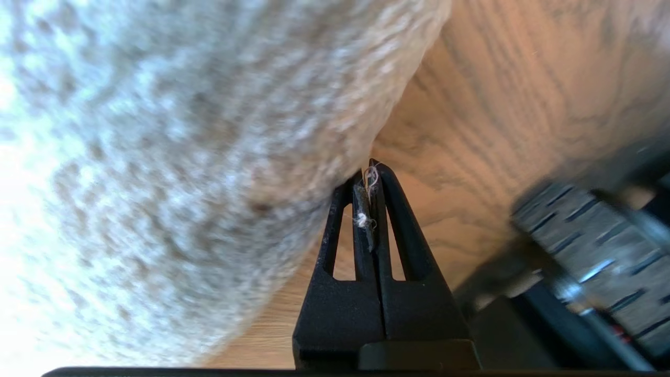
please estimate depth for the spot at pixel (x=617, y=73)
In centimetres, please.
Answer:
about 22.0 centimetres
